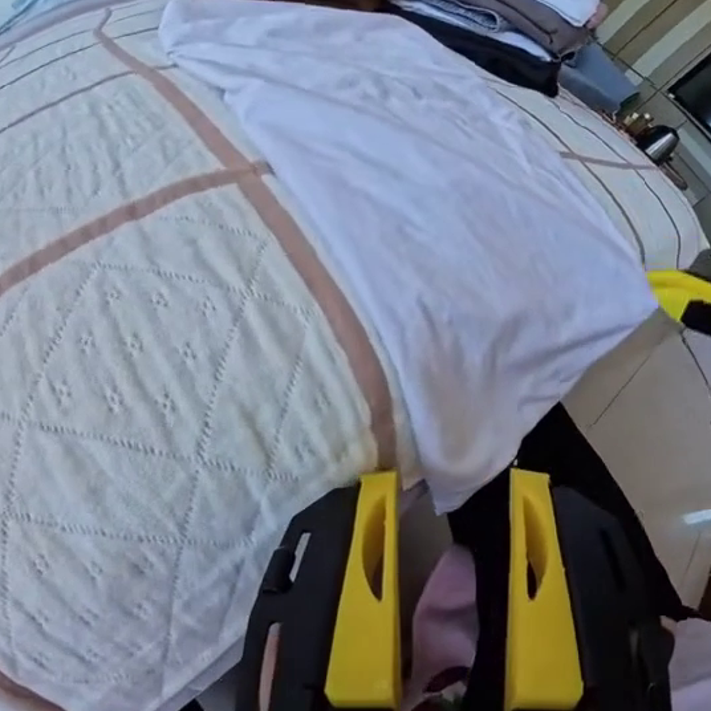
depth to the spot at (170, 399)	12 cm
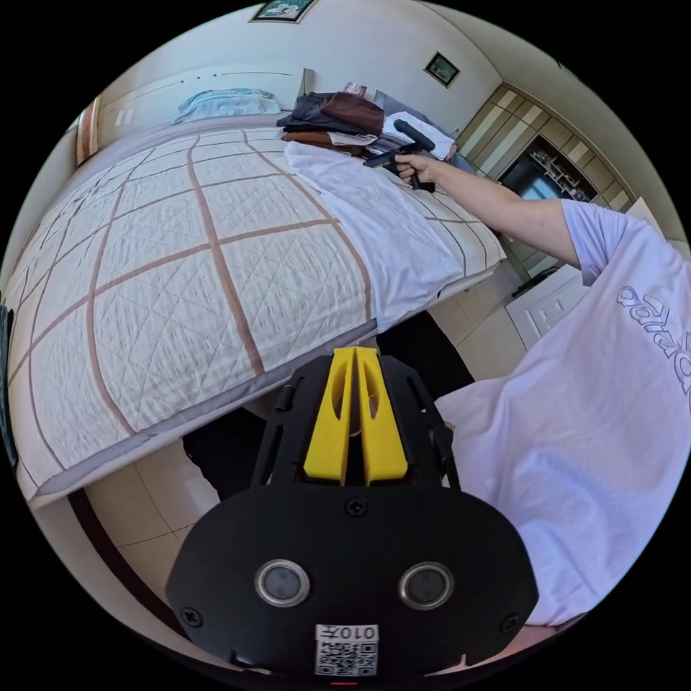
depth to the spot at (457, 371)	43 cm
